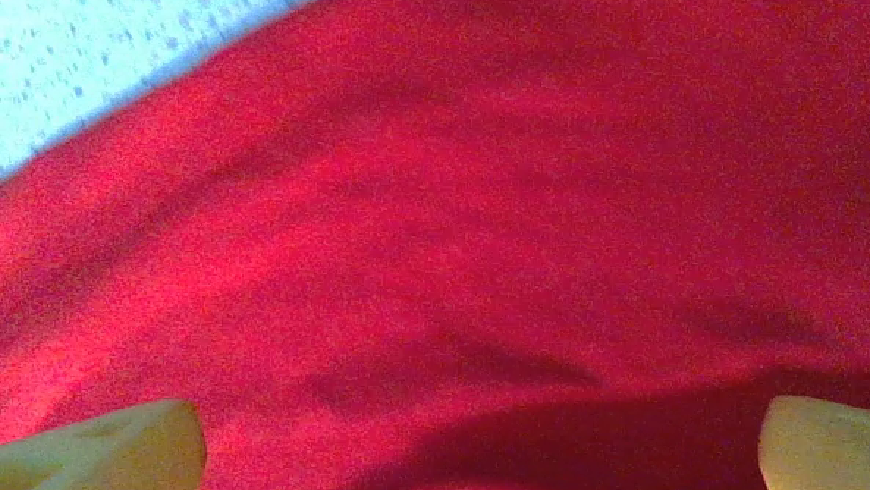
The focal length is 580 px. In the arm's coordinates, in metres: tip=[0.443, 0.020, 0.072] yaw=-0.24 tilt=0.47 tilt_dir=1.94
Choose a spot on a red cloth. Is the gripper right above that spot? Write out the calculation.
Red cloth: at (480, 250)
Going straight down, the gripper lands at: (539, 338)
Error right in the picture ≈ -0.015 m
Error up in the picture ≈ 0.021 m
Picture right, in the arm's axes = (cos(yaw), sin(yaw)) = (cos(-0.24), sin(-0.24)) = (0.971, -0.238)
Picture up, in the arm's axes = (-sin(yaw), cos(yaw)) = (0.238, 0.971)
Move = error right · picture right + error up · picture up = -0.015 · (0.971, -0.238) + 0.021 · (0.238, 0.971) = (-0.010, 0.024) m
Goal = tip + move = (0.443, 0.020) + (-0.010, 0.024) = (0.433, 0.044) m
Distance to move = √((-0.010)² + 0.024²) = 0.026 m
Lined up (within 0.02 m)? 0.026 ≥ 0.02, so no
